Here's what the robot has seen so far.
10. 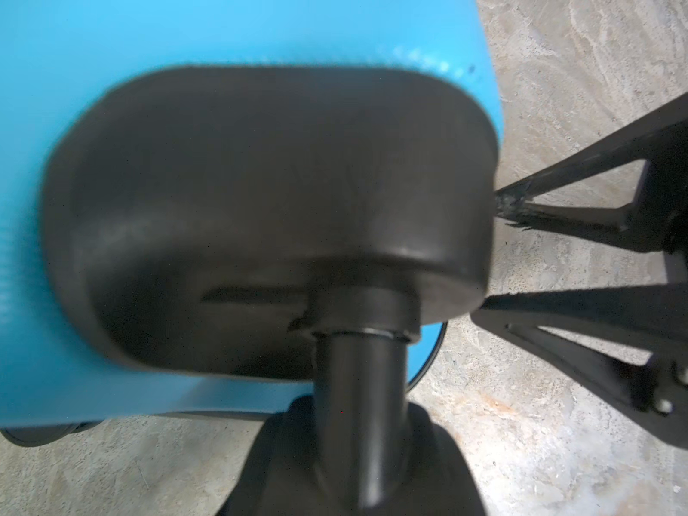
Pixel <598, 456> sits 20.5 centimeters from the camera.
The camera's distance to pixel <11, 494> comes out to 21.9 centimeters.
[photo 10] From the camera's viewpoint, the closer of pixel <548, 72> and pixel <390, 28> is pixel <390, 28>.
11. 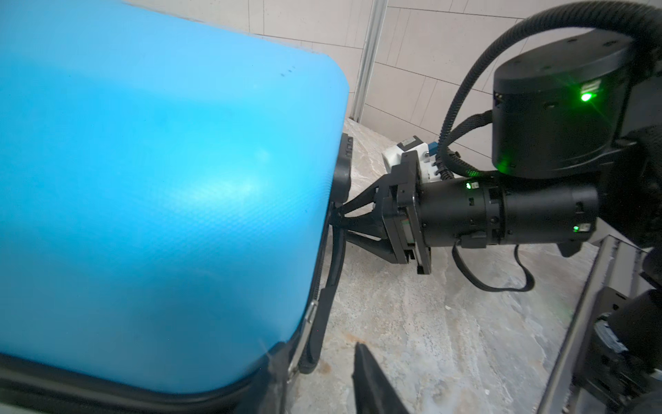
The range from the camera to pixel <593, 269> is 37.7 centimeters.
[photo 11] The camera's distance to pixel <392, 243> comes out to 22.5 centimeters.
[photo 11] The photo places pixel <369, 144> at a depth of 69.8 centimeters.
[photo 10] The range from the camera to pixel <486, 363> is 22.9 centimeters.
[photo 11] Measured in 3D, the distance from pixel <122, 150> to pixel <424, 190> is 21.0 centimeters.
